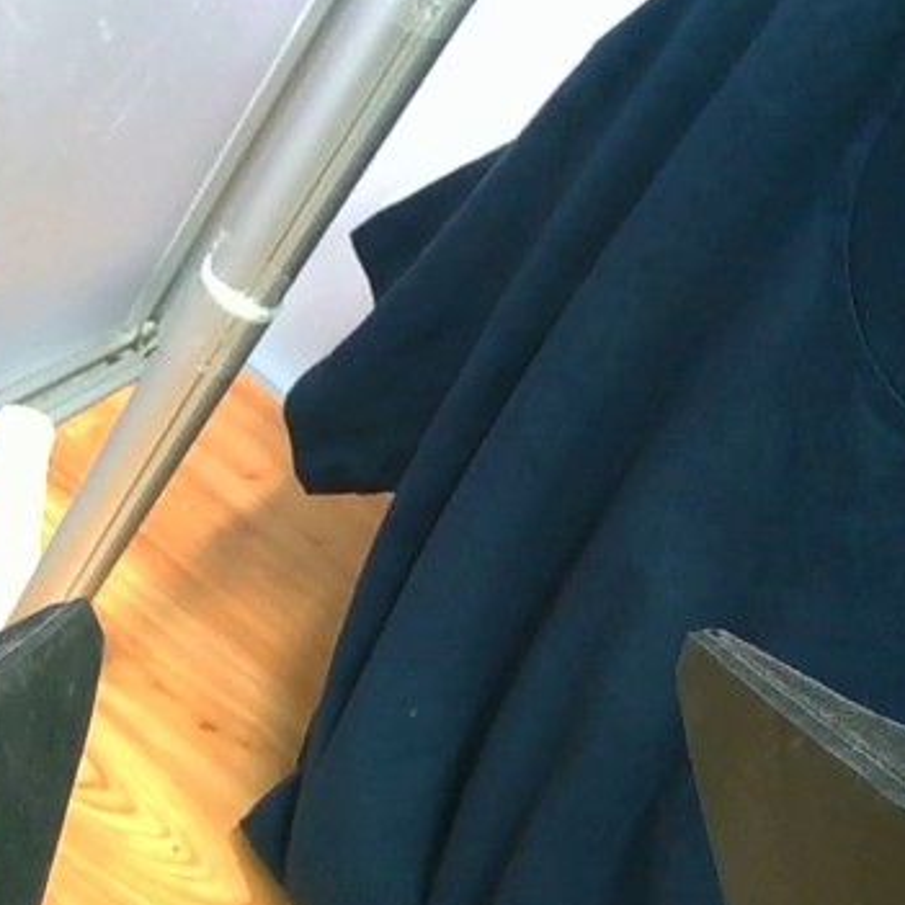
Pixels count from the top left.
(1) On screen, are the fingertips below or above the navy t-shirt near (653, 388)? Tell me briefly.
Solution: The fingertips appear below the navy t-shirt near (653, 388) in the image.
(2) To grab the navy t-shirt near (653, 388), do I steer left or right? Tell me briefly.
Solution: I'd say right.
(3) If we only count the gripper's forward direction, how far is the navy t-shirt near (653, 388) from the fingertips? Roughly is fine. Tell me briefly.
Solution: 18 cm.
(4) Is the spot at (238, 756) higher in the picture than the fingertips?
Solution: No.
